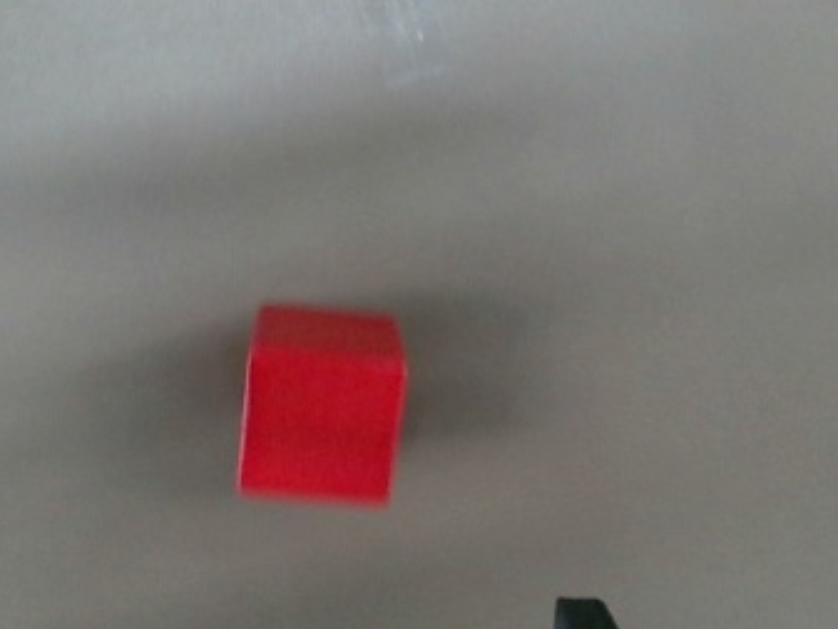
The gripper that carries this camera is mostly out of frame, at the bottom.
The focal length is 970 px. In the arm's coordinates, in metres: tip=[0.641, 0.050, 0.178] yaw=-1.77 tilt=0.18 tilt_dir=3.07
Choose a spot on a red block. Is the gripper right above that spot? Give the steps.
Red block: pixel (329, 371)
Spot straight below the gripper: (289, 339)
Offset right in the picture ≈ 0.012 m
Offset up in the picture ≈ -0.008 m
Picture right, in the arm's axes = (cos(yaw), sin(yaw)) = (cos(-1.77), sin(-1.77)) = (-0.198, -0.980)
Picture up, in the arm's axes = (-sin(yaw), cos(yaw)) = (0.980, -0.198)
Move = offset right · picture right + offset up · picture up = 0.012 · (-0.198, -0.980) + (-0.008) · (0.980, -0.198) = (-0.010, -0.010) m
Goal = tip + move = (0.641, 0.050) + (-0.010, -0.010) = (0.631, 0.040) m
Distance to move = √((-0.010)² + (-0.010)²) = 0.014 m
Lined up (within 0.02 m)? 0.014 < 0.02, so yes
